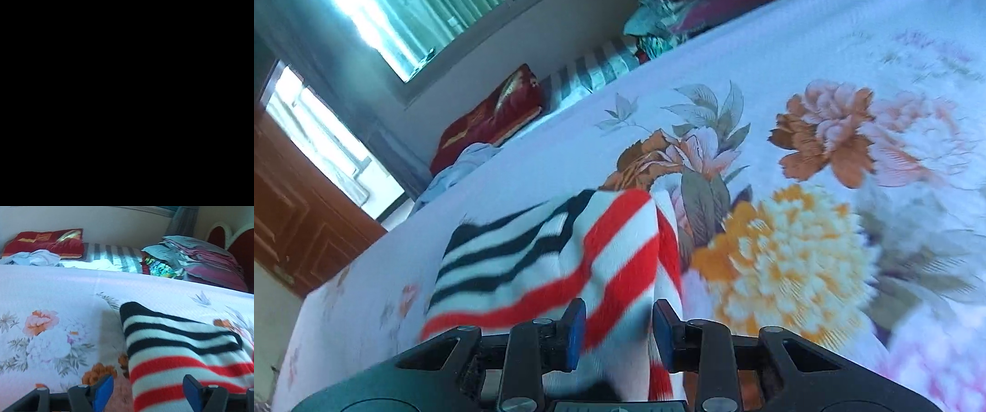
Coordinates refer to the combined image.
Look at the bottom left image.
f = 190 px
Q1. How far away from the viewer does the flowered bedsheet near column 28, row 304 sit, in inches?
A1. about 12 in

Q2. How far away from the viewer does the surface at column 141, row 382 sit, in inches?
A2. about 7 in

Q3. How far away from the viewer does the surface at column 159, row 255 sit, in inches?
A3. about 46 in

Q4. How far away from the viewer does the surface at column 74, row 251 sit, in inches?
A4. about 49 in

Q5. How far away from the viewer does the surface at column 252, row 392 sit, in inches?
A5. about 3 in

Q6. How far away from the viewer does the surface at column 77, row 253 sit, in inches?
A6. about 49 in

